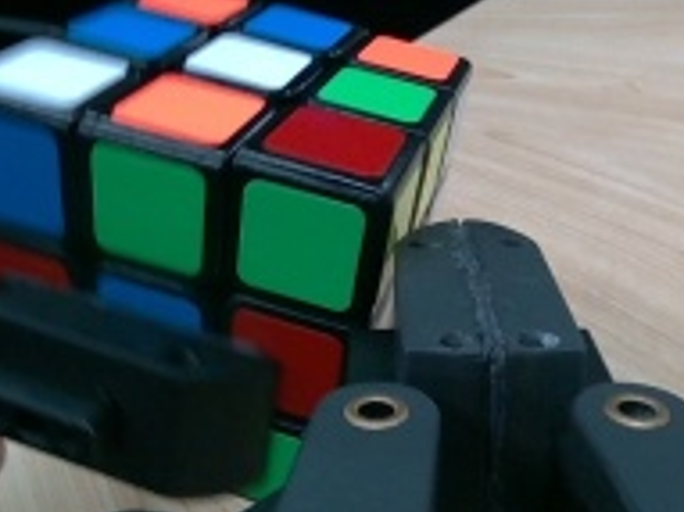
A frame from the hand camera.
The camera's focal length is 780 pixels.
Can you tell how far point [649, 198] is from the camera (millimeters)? 295 millimeters.
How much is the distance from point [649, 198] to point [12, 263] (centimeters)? 24.9 centimeters.
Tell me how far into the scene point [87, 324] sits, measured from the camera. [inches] 3.9 inches.
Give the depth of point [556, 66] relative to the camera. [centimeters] 42.4 centimeters.
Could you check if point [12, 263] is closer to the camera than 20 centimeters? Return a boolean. True
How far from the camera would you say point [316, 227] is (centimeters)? 9.4 centimeters.
